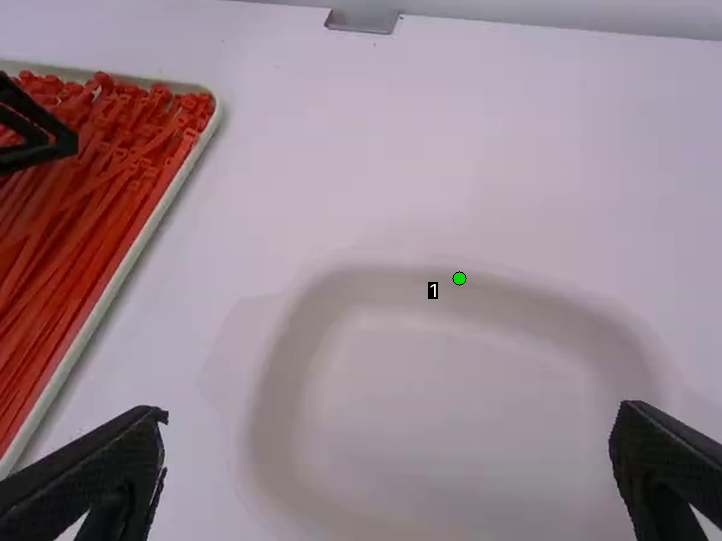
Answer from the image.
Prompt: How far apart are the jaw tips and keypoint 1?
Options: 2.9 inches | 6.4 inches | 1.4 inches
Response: 6.4 inches

